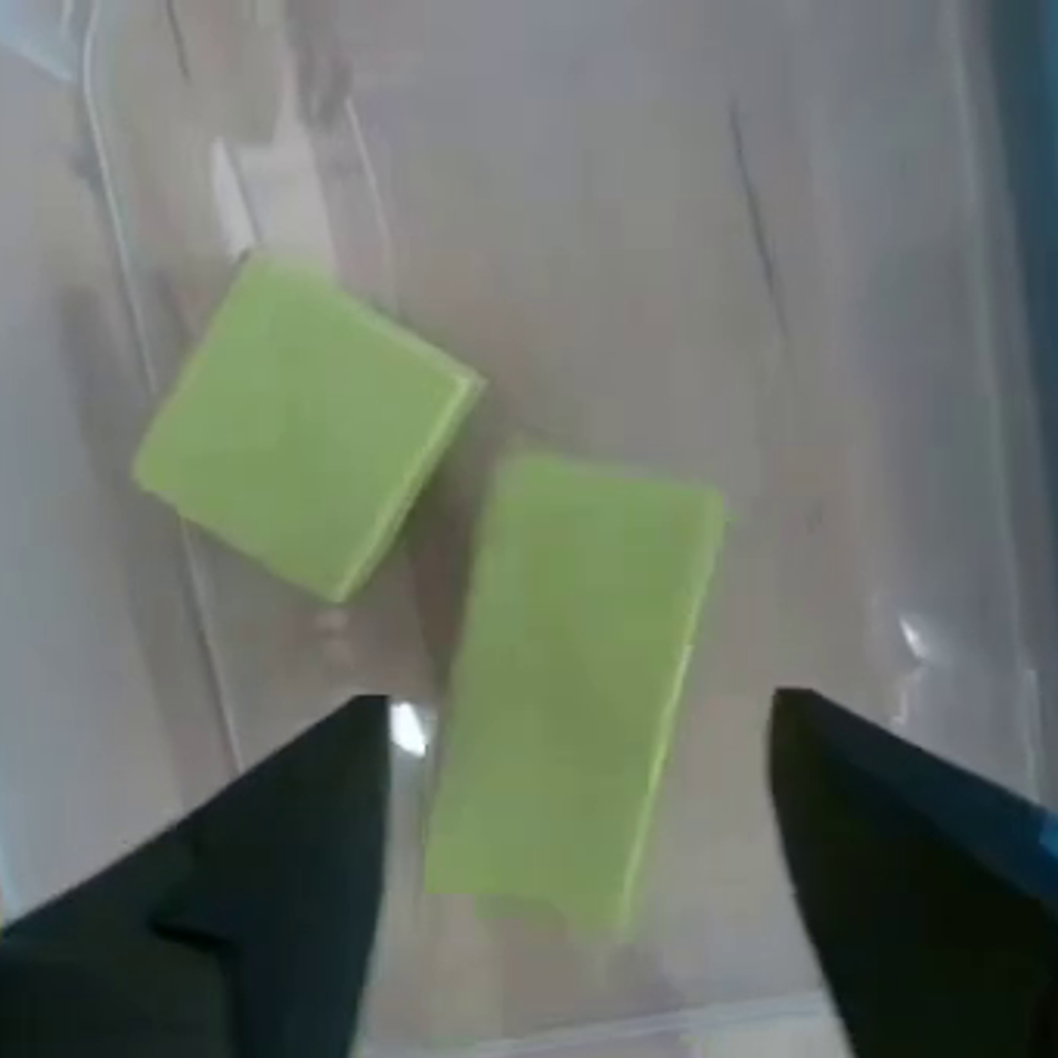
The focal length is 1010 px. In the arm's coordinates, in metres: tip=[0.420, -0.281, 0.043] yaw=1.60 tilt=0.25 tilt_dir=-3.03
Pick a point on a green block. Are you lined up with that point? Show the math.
Green block: at (311, 414)
Going straight down, the gripper lands at: (577, 679)
Offset right in the picture ≈ -0.032 m
Offset up in the picture ≈ 0.034 m
Picture right, in the arm's axes = (cos(yaw), sin(yaw)) = (cos(1.60), sin(1.60)) = (-0.029, 1.000)
Picture up, in the arm's axes = (-sin(yaw), cos(yaw)) = (-1.000, -0.029)
Move = offset right · picture right + offset up · picture up = -0.032 · (-0.029, 1.000) + 0.034 · (-1.000, -0.029) = (-0.033, -0.033) m
Goal = tip + move = (0.420, -0.281) + (-0.033, -0.033) = (0.387, -0.314) m
Distance to move = √((-0.033)² + (-0.033)²) = 0.047 m
Lined up (within 0.02 m)? 0.047 ≥ 0.02, so no
